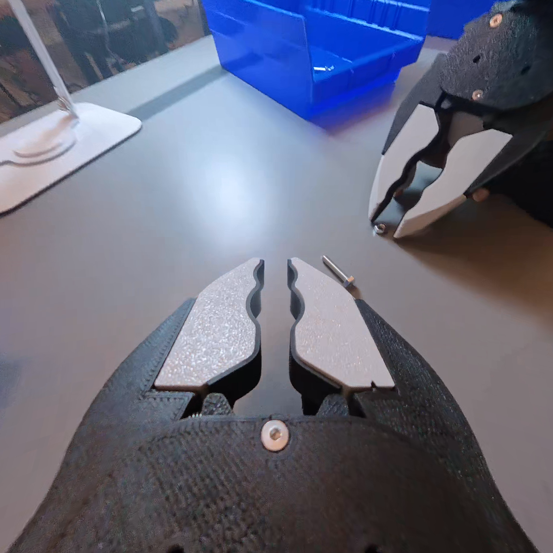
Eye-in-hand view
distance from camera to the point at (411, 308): 18 centimetres.
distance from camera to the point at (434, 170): 26 centimetres.
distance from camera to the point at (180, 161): 30 centimetres.
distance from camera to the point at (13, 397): 16 centimetres.
